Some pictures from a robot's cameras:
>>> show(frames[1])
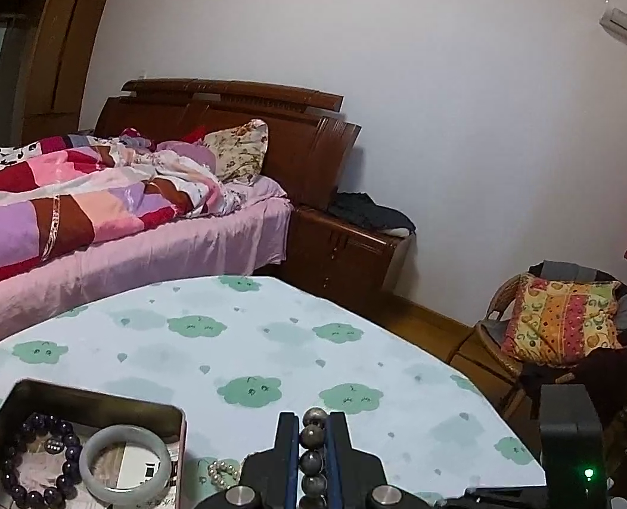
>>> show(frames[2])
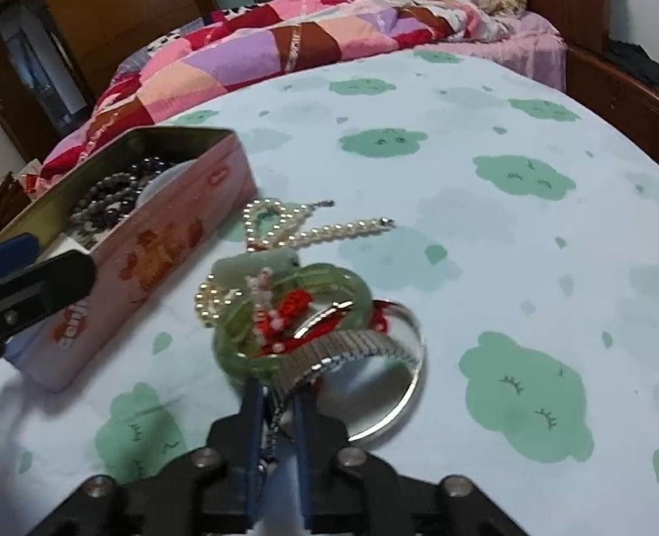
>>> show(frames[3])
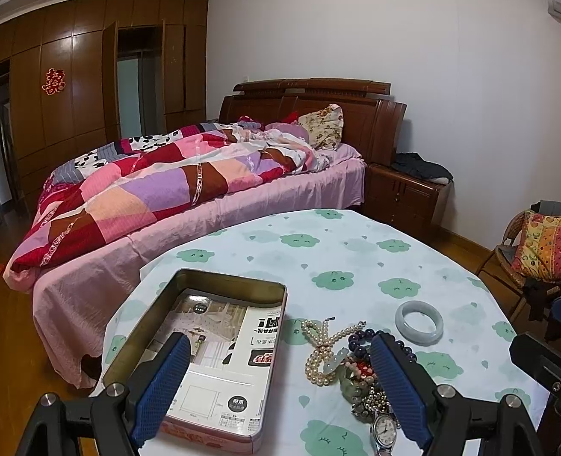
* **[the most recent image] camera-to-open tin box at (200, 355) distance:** 0.26 meters
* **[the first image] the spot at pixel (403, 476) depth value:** 0.28 meters
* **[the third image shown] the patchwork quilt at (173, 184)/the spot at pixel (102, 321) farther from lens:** the patchwork quilt at (173, 184)
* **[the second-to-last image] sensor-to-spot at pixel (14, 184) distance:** 1.52 meters
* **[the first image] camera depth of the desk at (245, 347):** 0.40 meters
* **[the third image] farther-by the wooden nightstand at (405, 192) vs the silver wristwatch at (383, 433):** 1.36 meters
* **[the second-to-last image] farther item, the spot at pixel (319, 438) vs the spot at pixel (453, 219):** the spot at pixel (453, 219)
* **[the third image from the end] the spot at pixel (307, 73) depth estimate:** 1.98 meters
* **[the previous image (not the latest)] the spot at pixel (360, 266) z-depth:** 0.17 meters
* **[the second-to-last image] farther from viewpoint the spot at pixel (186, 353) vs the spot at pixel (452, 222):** the spot at pixel (452, 222)
